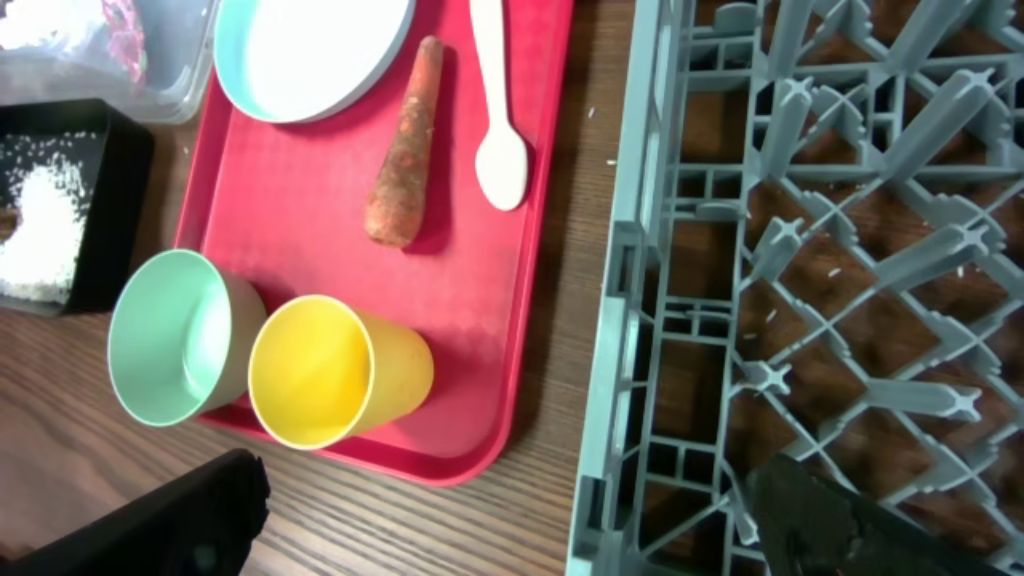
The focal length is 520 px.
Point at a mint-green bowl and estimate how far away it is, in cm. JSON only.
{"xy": [189, 312], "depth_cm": 39.3}
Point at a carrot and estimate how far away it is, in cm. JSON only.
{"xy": [396, 205], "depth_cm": 30.9}
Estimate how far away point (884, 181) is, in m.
0.243
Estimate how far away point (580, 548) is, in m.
0.192
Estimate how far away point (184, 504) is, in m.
0.072
